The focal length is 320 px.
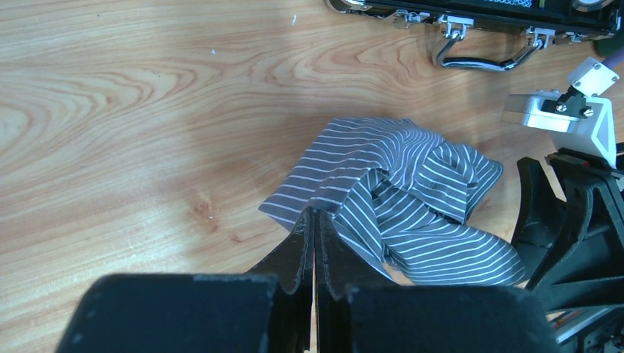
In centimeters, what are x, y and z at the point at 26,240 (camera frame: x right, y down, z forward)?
(-18.8, 4.0, 20.3)

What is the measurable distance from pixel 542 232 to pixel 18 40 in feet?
1.317

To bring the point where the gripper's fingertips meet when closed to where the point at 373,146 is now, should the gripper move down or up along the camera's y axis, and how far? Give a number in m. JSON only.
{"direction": "up", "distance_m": 0.038}

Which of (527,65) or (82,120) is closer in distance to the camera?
(82,120)

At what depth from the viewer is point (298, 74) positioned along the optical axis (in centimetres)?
24.5

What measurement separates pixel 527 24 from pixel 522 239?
7.26 inches

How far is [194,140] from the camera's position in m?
0.227

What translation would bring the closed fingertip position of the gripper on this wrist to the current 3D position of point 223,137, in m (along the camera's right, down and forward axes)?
(-0.068, -0.048, 0.084)

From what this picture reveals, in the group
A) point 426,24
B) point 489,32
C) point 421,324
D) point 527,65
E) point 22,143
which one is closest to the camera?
point 421,324

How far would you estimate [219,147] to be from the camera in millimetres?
234

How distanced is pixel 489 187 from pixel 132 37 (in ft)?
0.951

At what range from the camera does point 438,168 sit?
0.238m

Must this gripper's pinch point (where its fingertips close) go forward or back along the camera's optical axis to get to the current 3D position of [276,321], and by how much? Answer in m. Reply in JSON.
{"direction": "back", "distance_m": 0.115}

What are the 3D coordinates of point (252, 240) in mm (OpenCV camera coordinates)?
(-53, 49, 257)

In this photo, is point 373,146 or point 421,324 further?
point 373,146

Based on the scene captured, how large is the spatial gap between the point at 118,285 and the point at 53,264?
0.240 m

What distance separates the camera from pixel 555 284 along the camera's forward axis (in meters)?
0.240

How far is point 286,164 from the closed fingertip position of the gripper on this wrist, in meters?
0.112

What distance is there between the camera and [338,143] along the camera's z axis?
0.217m

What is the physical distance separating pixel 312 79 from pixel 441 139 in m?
0.109

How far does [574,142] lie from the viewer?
231 millimetres

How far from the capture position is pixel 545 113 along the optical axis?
0.736 ft

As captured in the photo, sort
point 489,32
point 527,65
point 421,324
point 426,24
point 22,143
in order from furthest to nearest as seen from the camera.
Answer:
1. point 527,65
2. point 489,32
3. point 426,24
4. point 22,143
5. point 421,324

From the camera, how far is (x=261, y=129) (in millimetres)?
243

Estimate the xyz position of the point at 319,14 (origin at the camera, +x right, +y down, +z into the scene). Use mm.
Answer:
(2, -126, 241)

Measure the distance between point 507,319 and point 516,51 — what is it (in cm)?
36.6

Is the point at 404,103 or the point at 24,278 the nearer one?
the point at 24,278
